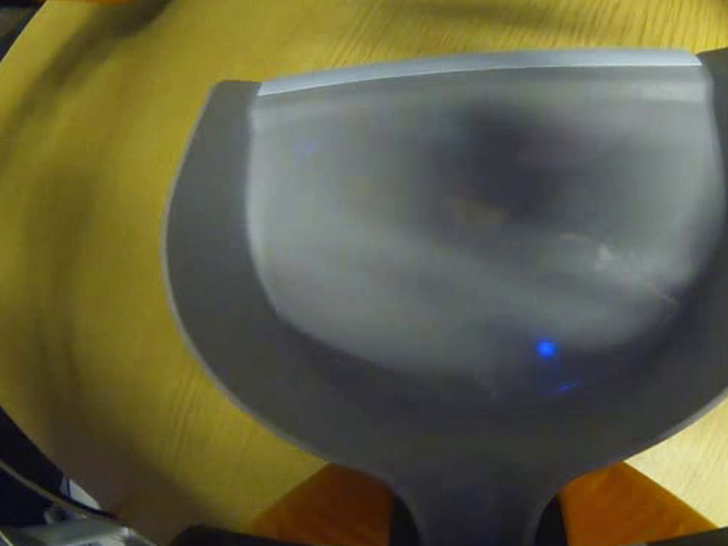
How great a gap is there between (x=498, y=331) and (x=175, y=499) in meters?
0.173

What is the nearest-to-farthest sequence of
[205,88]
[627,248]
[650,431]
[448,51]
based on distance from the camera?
[650,431], [627,248], [448,51], [205,88]

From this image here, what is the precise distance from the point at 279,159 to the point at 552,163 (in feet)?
0.333

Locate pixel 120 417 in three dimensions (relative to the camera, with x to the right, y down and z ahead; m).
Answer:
(-0.124, 0.082, 0.204)

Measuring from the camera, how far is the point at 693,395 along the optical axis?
95 mm

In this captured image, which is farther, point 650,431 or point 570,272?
point 570,272

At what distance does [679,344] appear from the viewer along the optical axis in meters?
0.114

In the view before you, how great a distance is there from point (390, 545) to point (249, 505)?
11.3 centimetres

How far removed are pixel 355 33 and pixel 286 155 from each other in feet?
0.241

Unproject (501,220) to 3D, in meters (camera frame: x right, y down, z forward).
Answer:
(0.044, -0.019, 0.148)

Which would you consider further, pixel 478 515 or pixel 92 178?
pixel 92 178

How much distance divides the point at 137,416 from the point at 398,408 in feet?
0.446

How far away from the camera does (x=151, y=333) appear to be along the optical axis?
20.1 cm

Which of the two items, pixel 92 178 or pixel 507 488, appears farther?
pixel 92 178

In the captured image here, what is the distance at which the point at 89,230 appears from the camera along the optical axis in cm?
23.0

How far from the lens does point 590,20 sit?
0.499 ft

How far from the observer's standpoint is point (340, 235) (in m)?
0.166

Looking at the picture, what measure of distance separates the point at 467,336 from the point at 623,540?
8.7 cm

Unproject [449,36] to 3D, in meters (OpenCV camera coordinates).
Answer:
(0.032, -0.111, 0.172)

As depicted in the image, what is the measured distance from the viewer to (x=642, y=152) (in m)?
0.132

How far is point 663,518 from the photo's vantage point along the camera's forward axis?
7.5cm

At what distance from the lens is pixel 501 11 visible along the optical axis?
166mm

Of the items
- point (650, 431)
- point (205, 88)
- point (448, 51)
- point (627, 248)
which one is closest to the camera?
point (650, 431)
